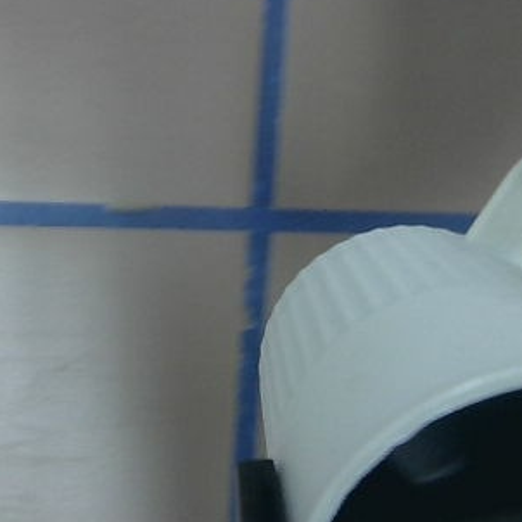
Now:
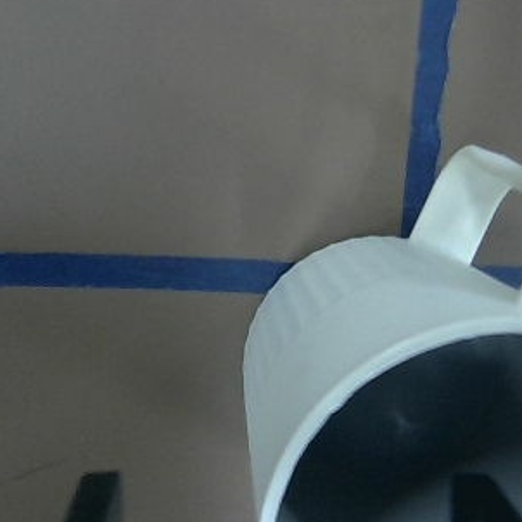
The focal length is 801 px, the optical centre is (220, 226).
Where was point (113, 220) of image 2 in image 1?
hidden
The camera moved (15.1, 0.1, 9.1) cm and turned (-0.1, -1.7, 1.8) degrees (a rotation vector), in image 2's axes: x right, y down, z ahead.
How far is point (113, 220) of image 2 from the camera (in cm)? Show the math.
Match in image 1: hidden, so can't triangulate
Depth by eye ≈ 24.3 cm
